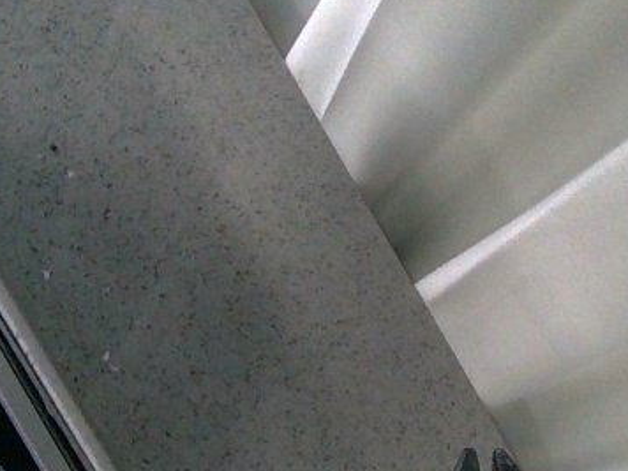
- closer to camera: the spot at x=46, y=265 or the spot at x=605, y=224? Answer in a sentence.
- Between the spot at x=46, y=265 and the spot at x=605, y=224, the one more in the foreground is the spot at x=605, y=224.
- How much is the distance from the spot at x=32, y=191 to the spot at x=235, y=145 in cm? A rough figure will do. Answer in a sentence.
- A straight line from the spot at x=32, y=191 to the spot at x=235, y=145 would be 12 cm long.
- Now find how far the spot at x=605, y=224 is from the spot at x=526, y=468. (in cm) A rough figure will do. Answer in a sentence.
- The distance separating the spot at x=526, y=468 and the spot at x=605, y=224 is roughly 20 cm.
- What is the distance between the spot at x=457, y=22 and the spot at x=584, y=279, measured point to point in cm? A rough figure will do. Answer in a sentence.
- The straight-line distance between the spot at x=457, y=22 and the spot at x=584, y=279 is 14 cm.
